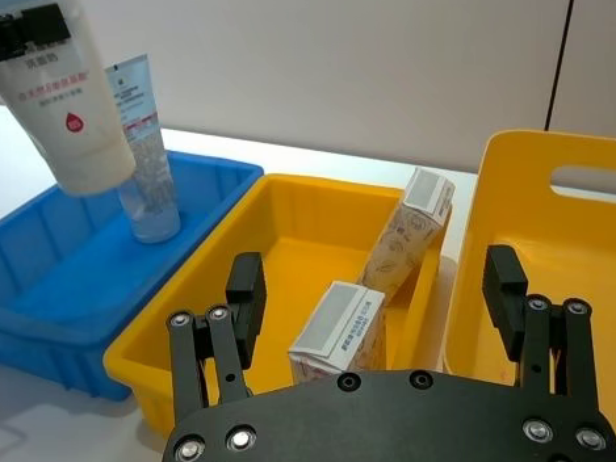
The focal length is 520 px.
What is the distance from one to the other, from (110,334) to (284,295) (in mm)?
150

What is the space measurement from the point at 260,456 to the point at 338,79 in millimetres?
517

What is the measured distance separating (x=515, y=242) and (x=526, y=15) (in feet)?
0.70

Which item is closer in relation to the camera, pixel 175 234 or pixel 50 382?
pixel 50 382

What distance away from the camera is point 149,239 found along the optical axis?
48.3cm

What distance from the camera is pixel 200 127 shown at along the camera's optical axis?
0.71 meters

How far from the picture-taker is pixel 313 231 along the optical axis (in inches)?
19.25

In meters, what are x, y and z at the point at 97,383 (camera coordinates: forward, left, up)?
(0.371, 0.143, -0.104)

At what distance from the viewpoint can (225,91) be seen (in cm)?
65.1

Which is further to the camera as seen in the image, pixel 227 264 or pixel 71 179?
pixel 227 264

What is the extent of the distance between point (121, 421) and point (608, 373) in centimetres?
34.7

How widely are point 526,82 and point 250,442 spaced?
480 mm

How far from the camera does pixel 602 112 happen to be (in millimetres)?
475

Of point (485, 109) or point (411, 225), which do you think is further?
point (485, 109)

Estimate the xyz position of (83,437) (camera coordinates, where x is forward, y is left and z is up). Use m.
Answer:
(0.359, 0.147, -0.136)

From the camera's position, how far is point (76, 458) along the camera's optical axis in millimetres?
348

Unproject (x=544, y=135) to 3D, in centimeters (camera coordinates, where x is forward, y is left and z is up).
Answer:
(41.3, -19.8, 8.0)

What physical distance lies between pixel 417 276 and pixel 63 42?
0.29 metres

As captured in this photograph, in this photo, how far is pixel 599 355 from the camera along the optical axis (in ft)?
1.24

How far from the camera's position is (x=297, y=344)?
0.27m

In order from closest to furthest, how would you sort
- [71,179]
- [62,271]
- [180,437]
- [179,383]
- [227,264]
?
[180,437]
[179,383]
[71,179]
[227,264]
[62,271]

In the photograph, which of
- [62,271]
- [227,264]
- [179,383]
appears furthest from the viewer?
[62,271]

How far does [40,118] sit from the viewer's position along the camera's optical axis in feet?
1.00
